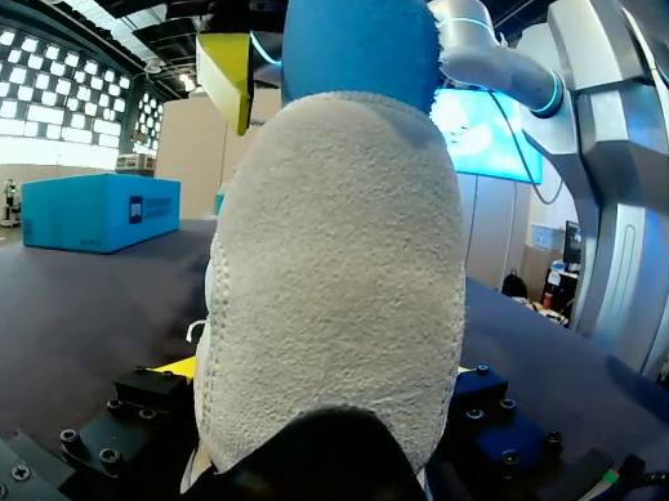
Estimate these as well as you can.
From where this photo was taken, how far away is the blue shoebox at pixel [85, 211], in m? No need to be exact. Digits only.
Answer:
0.3
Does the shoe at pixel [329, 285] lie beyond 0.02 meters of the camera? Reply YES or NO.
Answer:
YES
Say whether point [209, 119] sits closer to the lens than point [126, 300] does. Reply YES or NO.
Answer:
NO
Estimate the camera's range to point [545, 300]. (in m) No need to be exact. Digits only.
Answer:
1.8
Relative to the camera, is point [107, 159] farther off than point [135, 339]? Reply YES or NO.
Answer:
YES
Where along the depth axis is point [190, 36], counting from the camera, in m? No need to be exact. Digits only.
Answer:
3.6
